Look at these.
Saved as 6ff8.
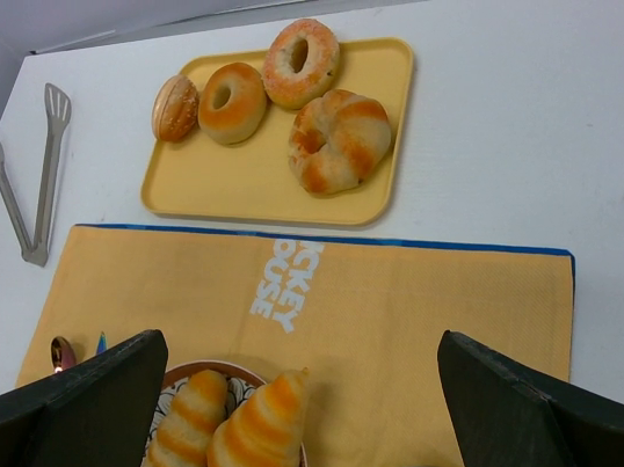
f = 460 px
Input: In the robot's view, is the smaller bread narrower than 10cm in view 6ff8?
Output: yes
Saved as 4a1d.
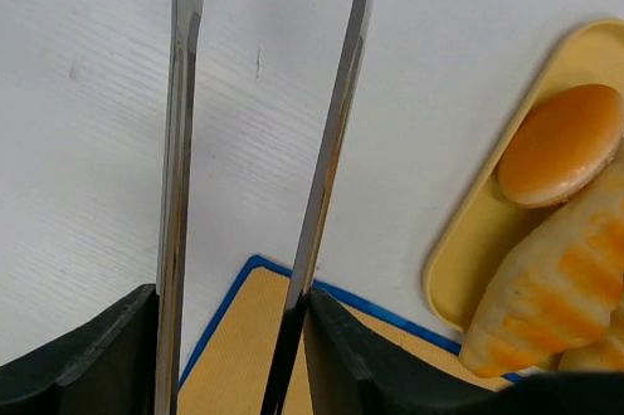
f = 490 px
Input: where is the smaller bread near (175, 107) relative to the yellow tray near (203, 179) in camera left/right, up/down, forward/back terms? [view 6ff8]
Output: left by 3.3cm; up by 8.5cm; back by 0.2cm
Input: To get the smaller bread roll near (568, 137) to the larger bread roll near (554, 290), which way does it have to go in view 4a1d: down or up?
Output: down
